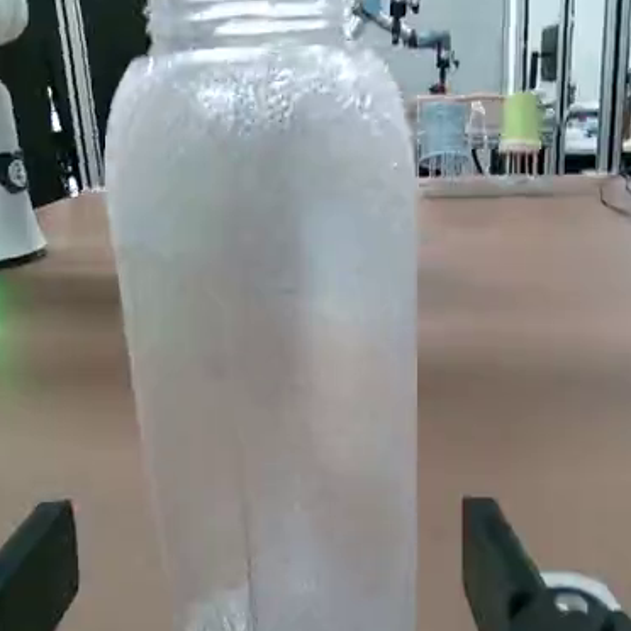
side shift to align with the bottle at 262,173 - 0.3 cm to the left
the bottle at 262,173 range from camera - 15.4 cm
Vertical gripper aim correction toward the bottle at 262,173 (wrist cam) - Up
